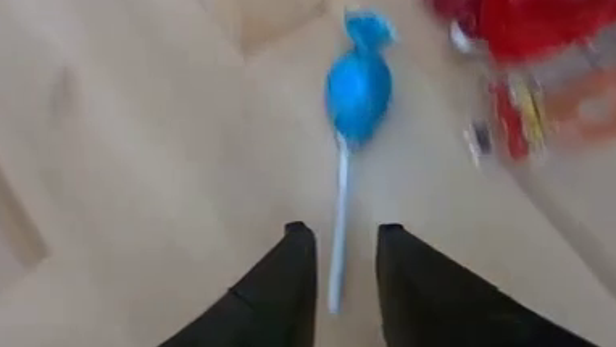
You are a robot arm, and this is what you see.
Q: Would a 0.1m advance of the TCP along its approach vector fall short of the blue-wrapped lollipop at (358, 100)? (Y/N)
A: N.
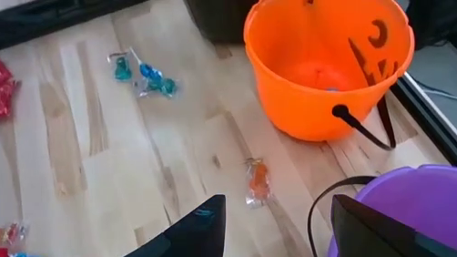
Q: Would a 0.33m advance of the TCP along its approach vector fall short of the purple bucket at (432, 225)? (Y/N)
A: N.
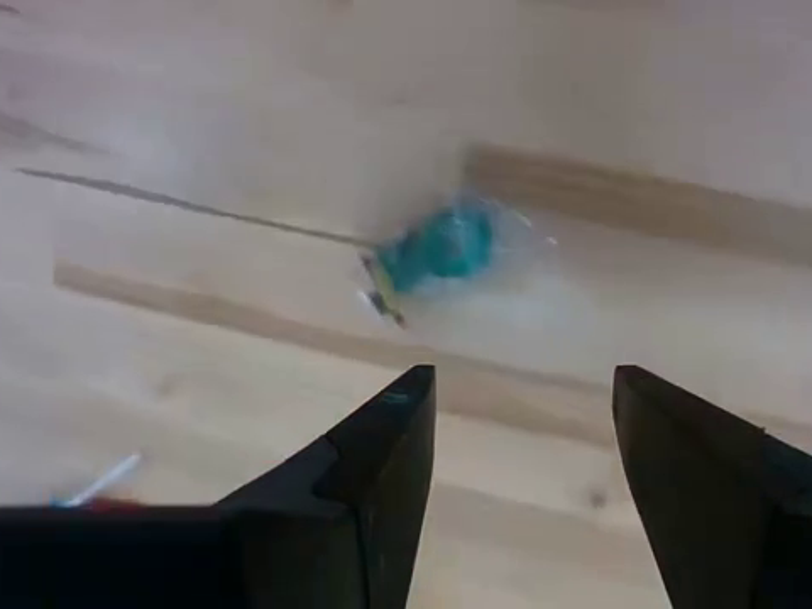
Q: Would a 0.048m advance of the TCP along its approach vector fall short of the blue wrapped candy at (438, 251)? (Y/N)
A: Y.
